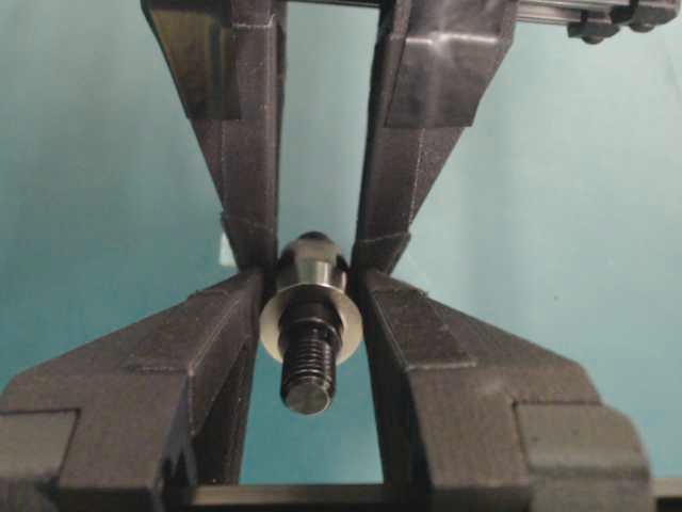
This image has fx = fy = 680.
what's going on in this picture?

a dark two-fingered gripper has a metal part with a threaded end between its fingers, above a plain teal surface.

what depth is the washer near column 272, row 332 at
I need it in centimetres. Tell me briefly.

Around 16.4 cm.

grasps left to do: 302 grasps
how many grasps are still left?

302 grasps

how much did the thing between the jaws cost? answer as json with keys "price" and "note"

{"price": null, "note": "can't tell the price from a photo"}

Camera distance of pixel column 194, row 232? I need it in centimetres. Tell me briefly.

I'd estimate 22.8 cm.

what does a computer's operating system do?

it manages the hardware and lets other programs run.

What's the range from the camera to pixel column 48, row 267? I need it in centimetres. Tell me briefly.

21.7 cm from the camera.

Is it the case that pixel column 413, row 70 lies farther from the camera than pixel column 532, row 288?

no

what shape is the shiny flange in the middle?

round, like a ring

